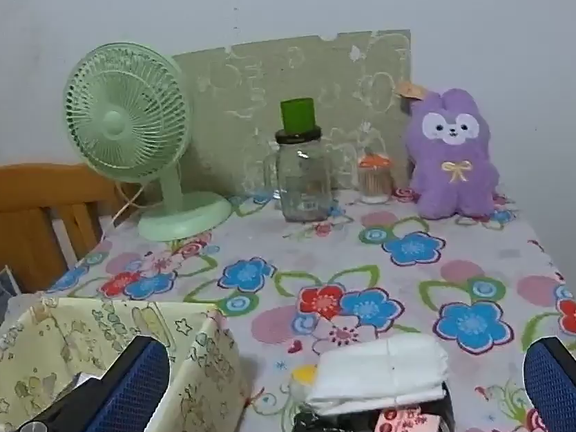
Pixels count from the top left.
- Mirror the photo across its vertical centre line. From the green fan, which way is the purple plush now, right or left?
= left
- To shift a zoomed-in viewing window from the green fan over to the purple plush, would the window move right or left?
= right
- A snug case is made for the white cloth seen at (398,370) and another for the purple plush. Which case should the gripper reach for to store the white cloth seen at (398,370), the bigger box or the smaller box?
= the smaller box
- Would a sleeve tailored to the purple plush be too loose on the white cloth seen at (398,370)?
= yes
